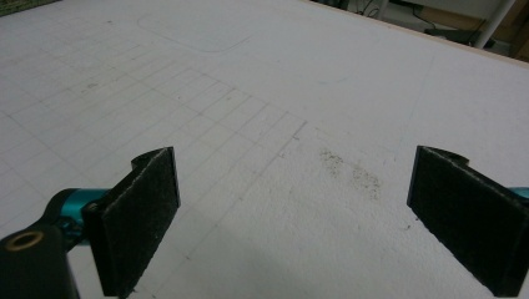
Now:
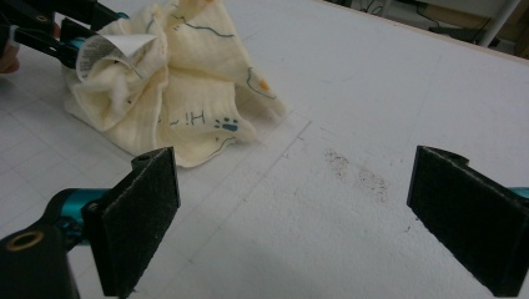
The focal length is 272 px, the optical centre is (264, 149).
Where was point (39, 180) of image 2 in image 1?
[38, 180]
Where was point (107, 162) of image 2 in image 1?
[106, 162]
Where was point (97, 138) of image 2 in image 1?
[96, 139]
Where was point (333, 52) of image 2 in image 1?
[328, 54]
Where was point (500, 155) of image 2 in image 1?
[491, 153]
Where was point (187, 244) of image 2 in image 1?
[185, 242]
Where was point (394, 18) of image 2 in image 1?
[391, 20]
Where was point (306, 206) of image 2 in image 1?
[301, 203]
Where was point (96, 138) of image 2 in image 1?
[95, 139]
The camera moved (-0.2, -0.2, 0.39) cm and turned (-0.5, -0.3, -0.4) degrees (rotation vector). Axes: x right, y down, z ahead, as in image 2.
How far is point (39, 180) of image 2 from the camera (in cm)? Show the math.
In image 1: (38, 180)
Lens distortion: small
With the camera's turn undone = (38, 180) rotated by (0.5, 0.3, 0.4) degrees = (40, 176)
Parallax in y = 176 - 180 = -4 px, too small to triangulate
Estimated depth: about 17.3 cm
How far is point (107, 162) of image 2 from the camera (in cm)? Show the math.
In image 1: (106, 162)
Lens distortion: small
With the camera's turn undone = (106, 162) rotated by (0.5, 0.3, 0.4) degrees = (108, 158)
Parallax in y = 158 - 162 = -4 px, too small to triangulate
Estimated depth: about 18.5 cm
